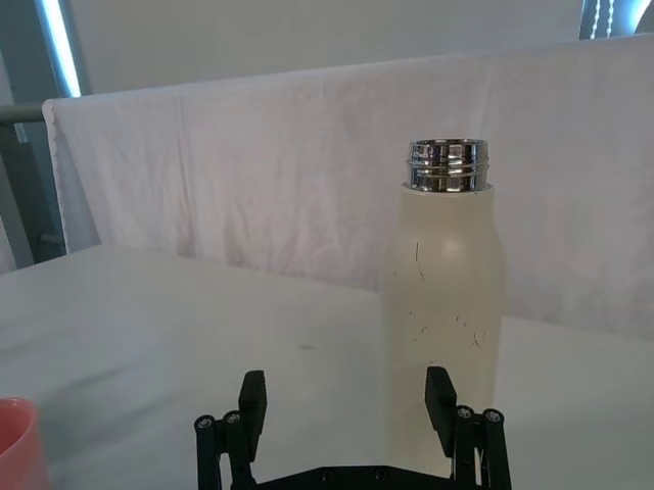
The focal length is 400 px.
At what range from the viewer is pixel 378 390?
0.370 m

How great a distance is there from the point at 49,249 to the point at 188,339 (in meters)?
1.055

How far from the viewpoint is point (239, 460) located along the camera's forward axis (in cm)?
13.4

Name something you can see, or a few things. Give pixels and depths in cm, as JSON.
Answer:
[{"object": "thermos", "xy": [440, 307], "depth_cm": 19.6}]

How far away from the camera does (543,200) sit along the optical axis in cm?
48.8

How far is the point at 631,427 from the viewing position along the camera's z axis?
0.314m

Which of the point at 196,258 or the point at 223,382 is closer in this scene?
the point at 223,382

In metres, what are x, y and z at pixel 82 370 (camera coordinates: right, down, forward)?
(-0.262, 0.125, 0.421)

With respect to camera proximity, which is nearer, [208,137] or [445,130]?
[445,130]

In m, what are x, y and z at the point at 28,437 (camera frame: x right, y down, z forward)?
(-0.165, 0.102, 0.218)

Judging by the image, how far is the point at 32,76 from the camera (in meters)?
1.291

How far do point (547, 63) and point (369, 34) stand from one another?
38.2cm

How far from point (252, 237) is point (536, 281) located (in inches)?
18.49

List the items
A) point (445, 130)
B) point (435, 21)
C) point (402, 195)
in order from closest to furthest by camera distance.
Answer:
point (402, 195) < point (445, 130) < point (435, 21)

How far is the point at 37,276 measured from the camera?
2.356 feet

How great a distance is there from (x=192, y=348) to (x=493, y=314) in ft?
1.173

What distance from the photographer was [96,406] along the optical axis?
14.31 inches

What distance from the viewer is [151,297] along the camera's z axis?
1.980 ft
